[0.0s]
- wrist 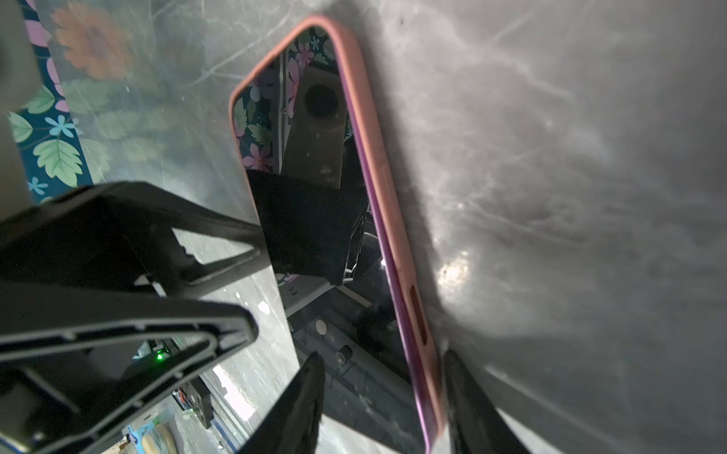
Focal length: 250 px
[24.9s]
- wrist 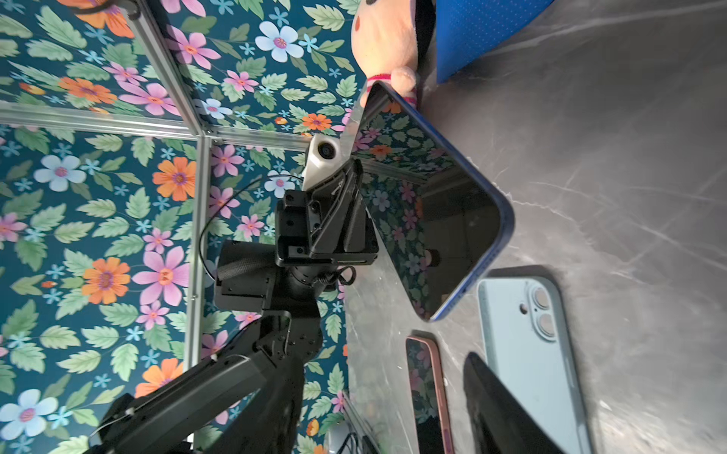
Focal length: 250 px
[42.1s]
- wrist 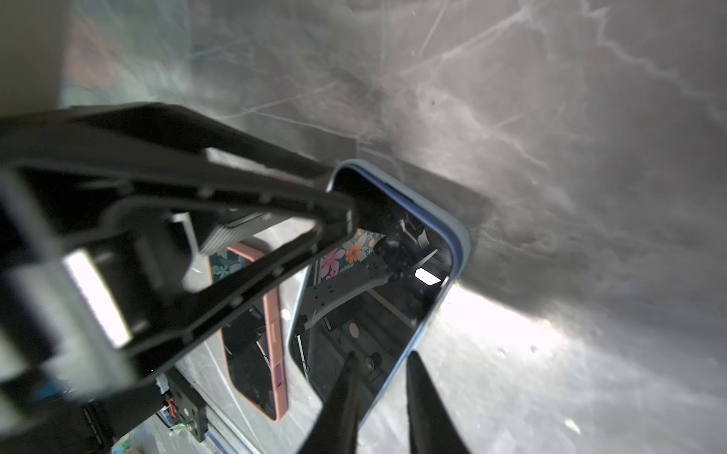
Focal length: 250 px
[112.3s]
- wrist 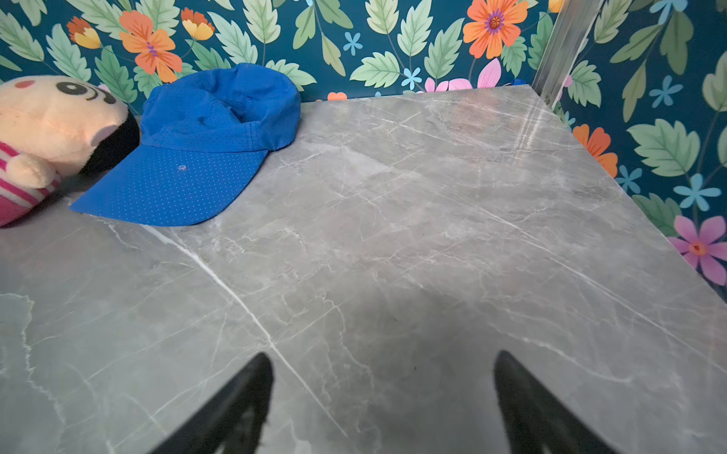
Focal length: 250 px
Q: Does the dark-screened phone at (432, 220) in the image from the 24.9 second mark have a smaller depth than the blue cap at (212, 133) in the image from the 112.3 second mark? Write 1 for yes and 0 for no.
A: 1
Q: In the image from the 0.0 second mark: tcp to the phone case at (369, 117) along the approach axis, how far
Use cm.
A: 2.4 cm.
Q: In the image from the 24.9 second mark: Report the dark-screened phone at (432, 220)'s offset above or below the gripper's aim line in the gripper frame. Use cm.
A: Up by 3.1 cm.
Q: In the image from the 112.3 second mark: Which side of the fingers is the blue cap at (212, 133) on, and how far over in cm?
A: Left by 17.3 cm.
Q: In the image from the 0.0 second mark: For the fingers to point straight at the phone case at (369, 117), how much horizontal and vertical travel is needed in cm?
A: Left by 0.2 cm and up by 7.8 cm.
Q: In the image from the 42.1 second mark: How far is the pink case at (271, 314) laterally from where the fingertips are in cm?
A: Left by 7.9 cm.
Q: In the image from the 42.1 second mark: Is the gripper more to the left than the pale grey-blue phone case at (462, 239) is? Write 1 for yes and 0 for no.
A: 1
